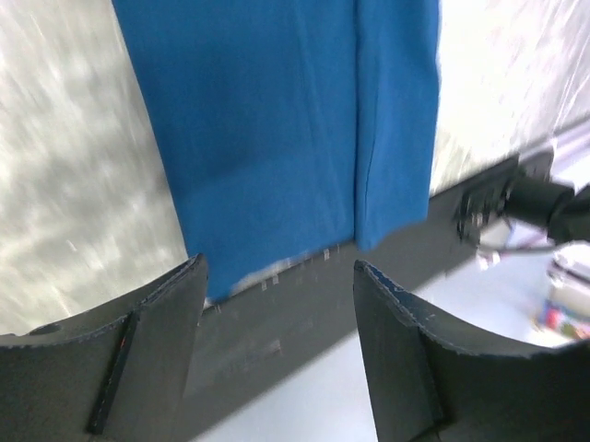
Estimate the distance between the fingertips and the blue cloth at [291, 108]. 12.9cm
